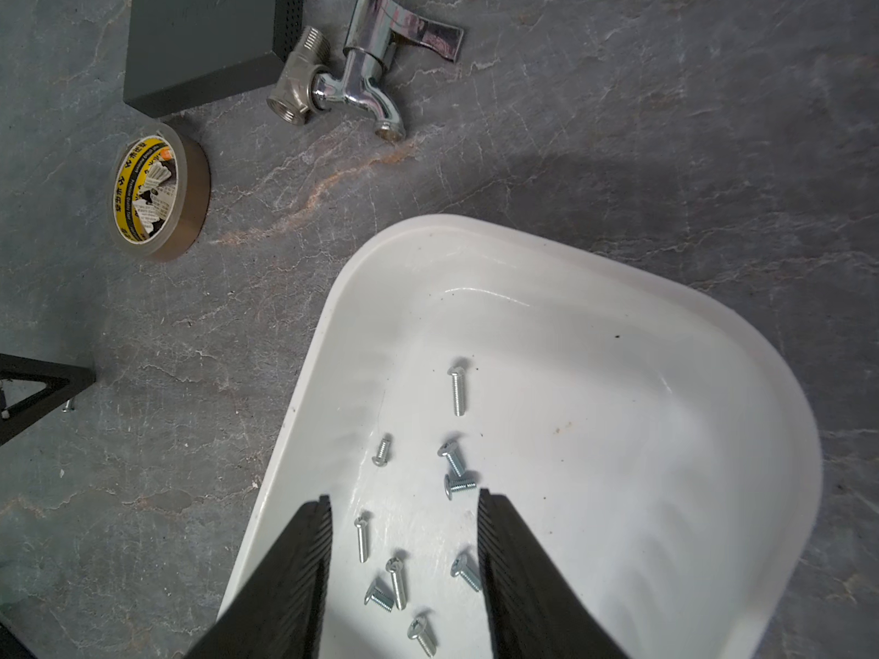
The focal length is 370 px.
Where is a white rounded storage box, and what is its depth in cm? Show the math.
Pixel: (684, 353)
Edge pixels: (278, 436), (818, 436)
Apparent span = 818 − 278 = 540 px
True span ≈ 17.6 cm
Depth = focal length × true span ÷ apparent span = 370 × 17.6 ÷ 540 = 12.1 cm
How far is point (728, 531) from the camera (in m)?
0.116
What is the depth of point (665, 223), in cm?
16.8
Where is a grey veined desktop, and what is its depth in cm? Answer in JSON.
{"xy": [684, 142], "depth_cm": 16.7}
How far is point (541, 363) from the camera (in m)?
0.181
